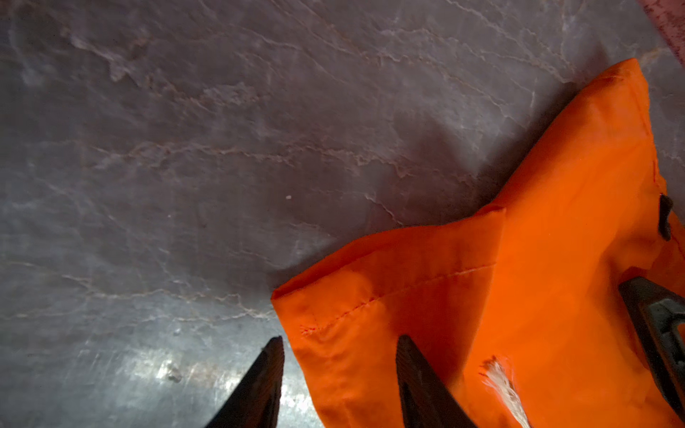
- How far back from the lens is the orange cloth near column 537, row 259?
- approx. 14 cm
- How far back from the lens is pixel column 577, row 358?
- approx. 17 cm
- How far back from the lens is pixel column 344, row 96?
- approx. 12 cm
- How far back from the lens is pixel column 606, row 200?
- approx. 15 cm
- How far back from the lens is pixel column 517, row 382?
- approx. 15 cm
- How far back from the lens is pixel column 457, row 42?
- approx. 13 cm
